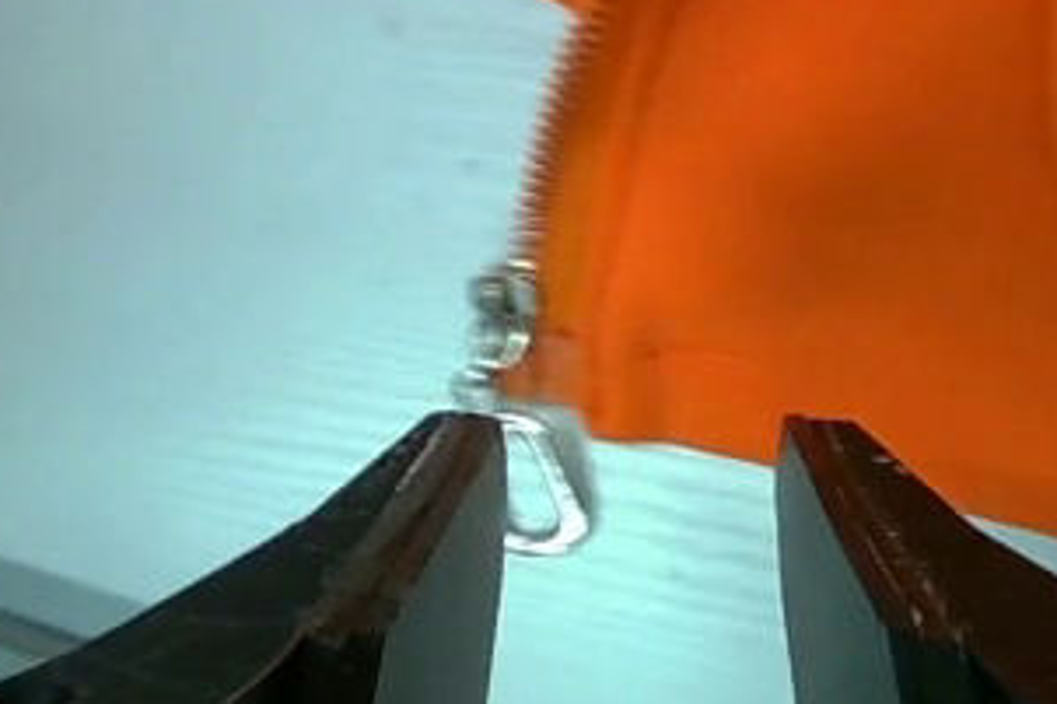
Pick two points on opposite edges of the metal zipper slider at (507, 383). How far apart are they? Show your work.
Real size ≈ 4.4 cm
Edges: (475, 280), (562, 554)
Apparent size = √((562 − 475)² + (554 − 280)²) = 287 px
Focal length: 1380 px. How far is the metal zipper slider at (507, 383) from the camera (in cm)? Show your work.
Distance = focal length × real size ÷ apparent size = 1380 × 4.4 ÷ 287 = 21.2 cm
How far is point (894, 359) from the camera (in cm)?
18.6
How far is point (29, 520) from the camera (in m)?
0.253
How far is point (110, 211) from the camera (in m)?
0.235
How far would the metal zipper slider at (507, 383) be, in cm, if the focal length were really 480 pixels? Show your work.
Distance = focal length × real size ÷ apparent size = 480 × 4.4 ÷ 287 = 7.4 cm
